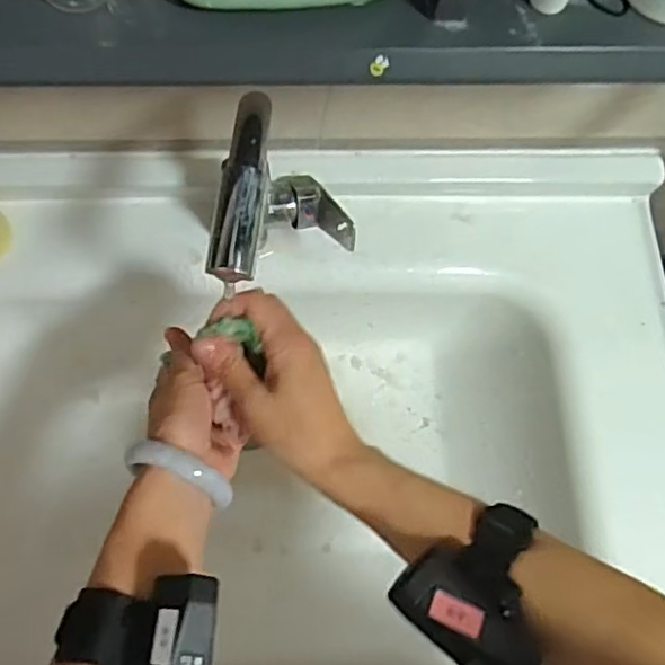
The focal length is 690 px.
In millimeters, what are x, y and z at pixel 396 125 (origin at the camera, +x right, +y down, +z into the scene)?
(56, -188, 617)

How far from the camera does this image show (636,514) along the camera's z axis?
0.666m

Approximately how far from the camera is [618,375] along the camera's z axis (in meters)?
0.688

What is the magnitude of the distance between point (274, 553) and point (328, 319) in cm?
24.6

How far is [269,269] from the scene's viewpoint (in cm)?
67.1

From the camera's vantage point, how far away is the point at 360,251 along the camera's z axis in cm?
68.9

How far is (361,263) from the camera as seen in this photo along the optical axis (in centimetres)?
68.9

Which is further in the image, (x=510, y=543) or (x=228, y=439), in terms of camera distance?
(x=228, y=439)

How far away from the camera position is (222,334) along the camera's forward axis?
44.7 cm

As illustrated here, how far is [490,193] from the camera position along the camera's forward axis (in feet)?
2.460

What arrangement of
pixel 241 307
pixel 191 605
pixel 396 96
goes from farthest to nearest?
pixel 396 96 > pixel 241 307 > pixel 191 605

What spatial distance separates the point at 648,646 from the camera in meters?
0.355

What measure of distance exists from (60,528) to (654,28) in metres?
0.664

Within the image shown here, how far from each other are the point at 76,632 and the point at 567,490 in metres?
0.460

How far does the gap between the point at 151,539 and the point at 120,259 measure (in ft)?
1.114

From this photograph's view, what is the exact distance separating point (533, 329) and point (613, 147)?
0.189 metres

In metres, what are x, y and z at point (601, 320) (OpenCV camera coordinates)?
(0.256, -0.015, 0.705)

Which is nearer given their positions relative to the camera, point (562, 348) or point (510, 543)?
point (510, 543)

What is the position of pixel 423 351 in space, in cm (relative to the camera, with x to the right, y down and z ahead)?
(9.9, 1.8, 80.5)

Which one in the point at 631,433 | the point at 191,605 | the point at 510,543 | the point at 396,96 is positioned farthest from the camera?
the point at 631,433

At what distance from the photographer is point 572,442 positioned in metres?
0.680

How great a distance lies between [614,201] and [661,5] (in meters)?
0.380

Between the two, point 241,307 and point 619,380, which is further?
point 619,380
